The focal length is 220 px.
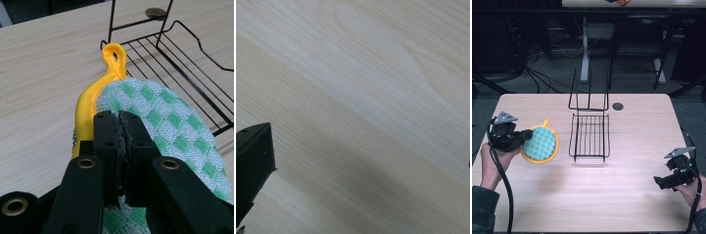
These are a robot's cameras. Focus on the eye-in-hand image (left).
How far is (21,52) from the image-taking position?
1.206 ft

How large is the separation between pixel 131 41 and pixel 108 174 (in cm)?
33.5

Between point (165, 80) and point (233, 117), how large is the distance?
115mm

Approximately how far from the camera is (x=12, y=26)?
40.1 centimetres

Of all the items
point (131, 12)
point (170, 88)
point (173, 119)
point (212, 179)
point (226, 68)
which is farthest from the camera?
point (131, 12)

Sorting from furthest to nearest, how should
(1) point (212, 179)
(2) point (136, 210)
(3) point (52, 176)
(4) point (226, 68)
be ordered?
(4) point (226, 68) → (3) point (52, 176) → (1) point (212, 179) → (2) point (136, 210)

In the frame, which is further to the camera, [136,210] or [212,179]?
[212,179]

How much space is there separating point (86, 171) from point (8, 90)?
0.302 metres

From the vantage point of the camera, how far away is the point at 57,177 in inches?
10.25

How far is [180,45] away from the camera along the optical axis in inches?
16.83

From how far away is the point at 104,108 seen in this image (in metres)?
0.132

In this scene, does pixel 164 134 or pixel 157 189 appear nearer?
pixel 157 189

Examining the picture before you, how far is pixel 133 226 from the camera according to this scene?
0.091 m

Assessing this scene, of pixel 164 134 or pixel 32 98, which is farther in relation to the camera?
pixel 32 98

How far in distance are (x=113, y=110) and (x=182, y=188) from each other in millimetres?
74

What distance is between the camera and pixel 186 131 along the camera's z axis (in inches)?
5.47

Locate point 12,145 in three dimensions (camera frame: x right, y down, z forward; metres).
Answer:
(-0.136, 0.037, 0.275)

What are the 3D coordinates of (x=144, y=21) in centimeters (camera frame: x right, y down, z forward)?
(4.1, -14.6, 34.2)

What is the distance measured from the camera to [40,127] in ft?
0.967

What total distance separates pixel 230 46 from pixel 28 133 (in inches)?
15.85

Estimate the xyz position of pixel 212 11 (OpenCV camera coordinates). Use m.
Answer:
(0.209, -0.234, 0.508)

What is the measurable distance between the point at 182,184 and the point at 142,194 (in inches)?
0.92

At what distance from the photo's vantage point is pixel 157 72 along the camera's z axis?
0.381 meters
